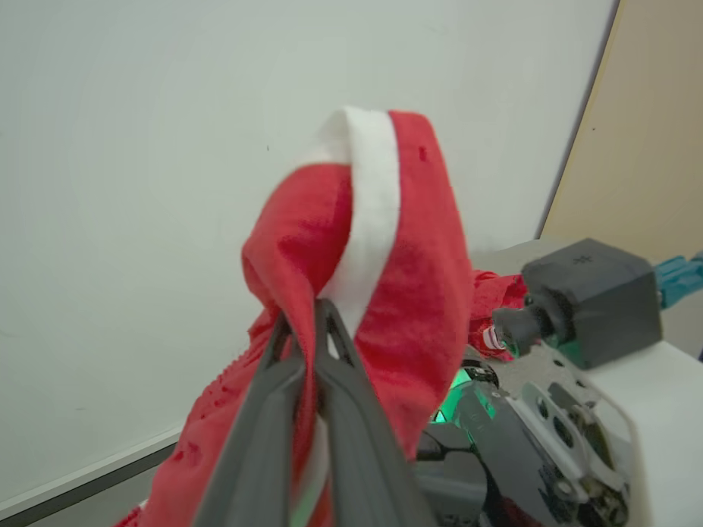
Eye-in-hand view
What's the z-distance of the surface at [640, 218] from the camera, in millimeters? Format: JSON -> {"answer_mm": 1322}
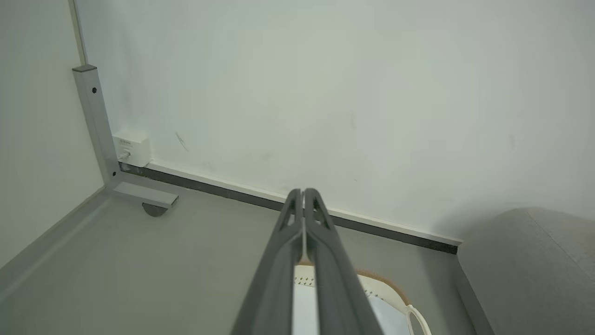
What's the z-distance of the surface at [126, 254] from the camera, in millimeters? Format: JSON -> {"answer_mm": 509}
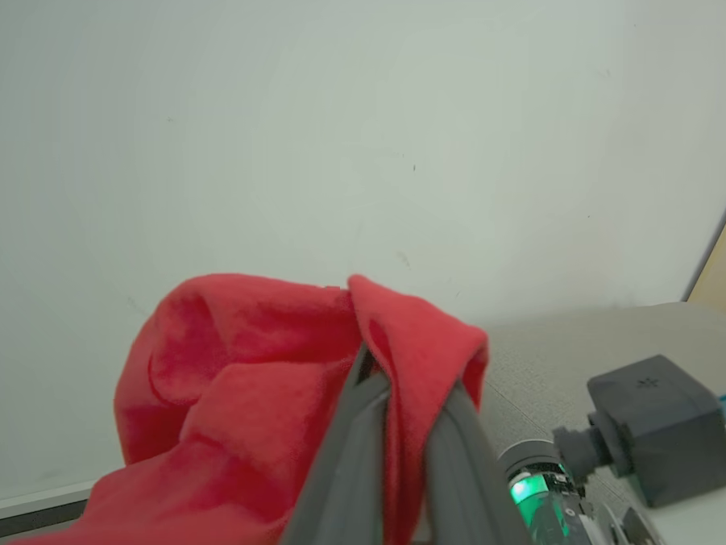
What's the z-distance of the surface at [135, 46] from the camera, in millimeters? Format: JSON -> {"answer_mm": 417}
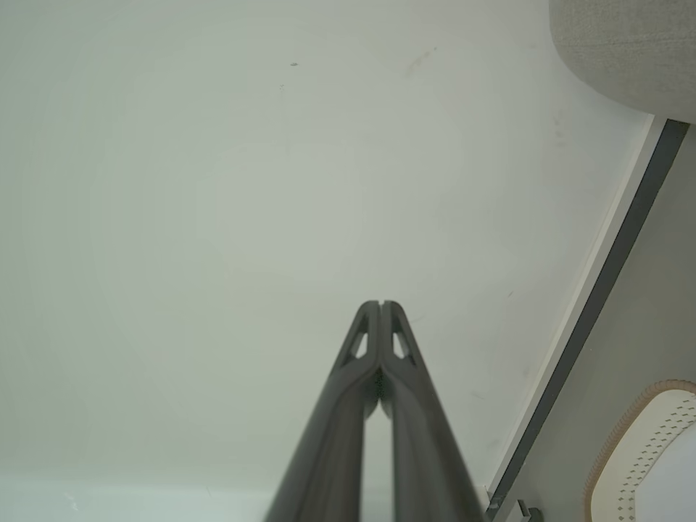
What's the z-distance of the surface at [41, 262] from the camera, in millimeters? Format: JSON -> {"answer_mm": 634}
